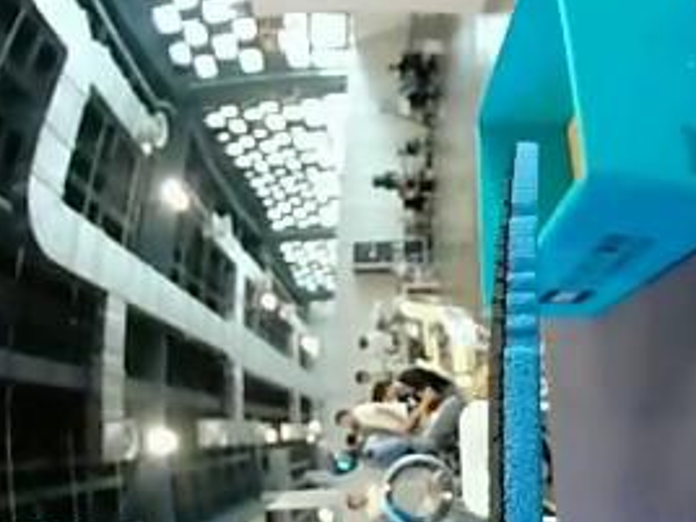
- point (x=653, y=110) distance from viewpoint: 0.34 m
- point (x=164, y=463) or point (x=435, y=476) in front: point (x=435, y=476)
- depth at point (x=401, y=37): 7.89 m
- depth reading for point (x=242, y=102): 8.60 m
